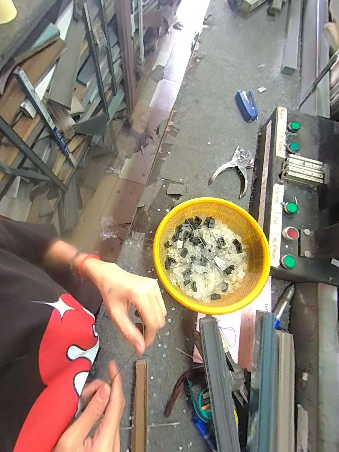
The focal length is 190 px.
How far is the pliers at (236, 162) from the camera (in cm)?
51.9
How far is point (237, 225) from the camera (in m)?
0.366
